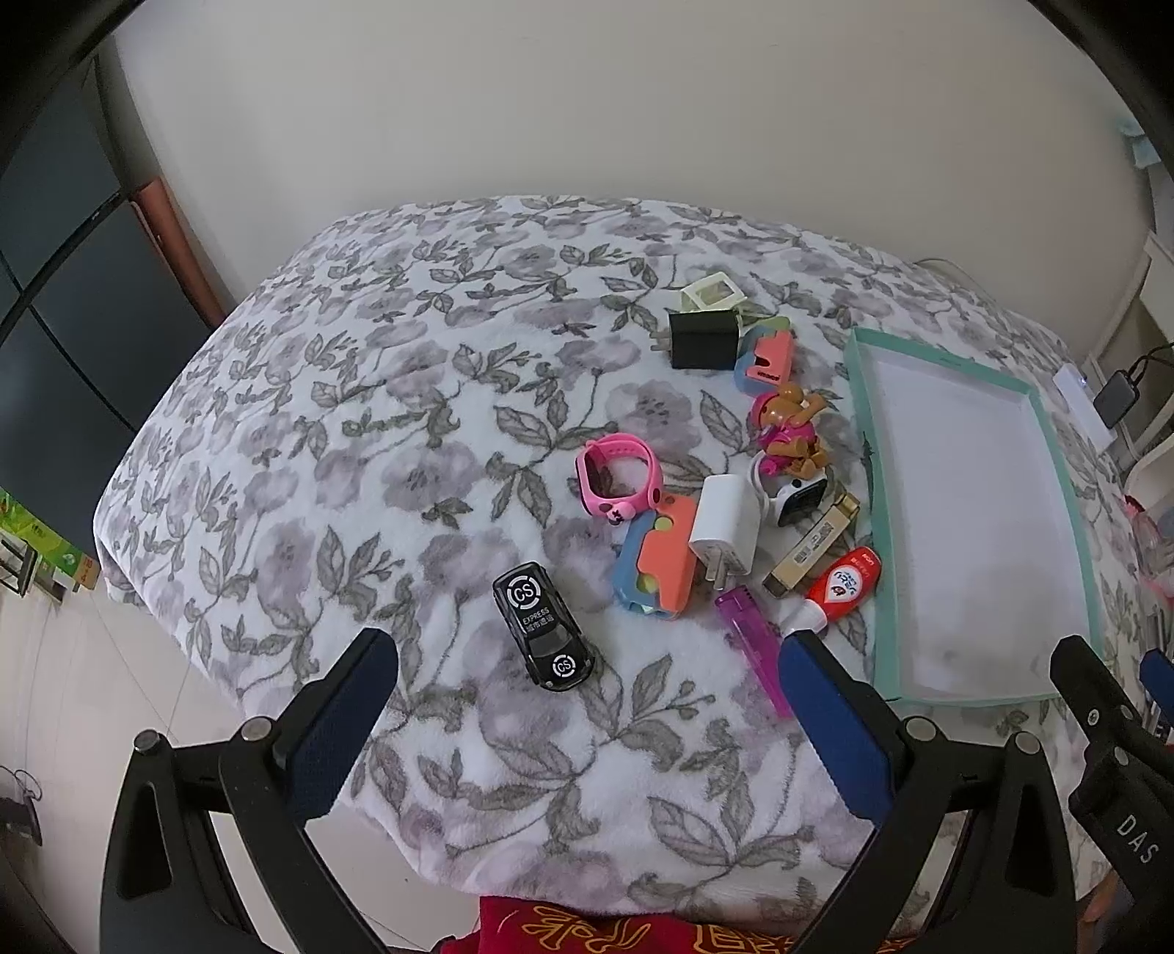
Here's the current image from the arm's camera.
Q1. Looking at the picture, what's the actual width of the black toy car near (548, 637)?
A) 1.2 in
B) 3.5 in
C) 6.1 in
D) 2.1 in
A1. A

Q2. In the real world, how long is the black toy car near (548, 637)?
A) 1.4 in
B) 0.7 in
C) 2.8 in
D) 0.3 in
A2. C

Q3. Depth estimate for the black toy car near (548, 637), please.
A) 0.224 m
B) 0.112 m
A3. A

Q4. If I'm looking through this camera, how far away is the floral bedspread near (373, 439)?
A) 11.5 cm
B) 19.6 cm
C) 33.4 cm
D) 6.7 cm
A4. C

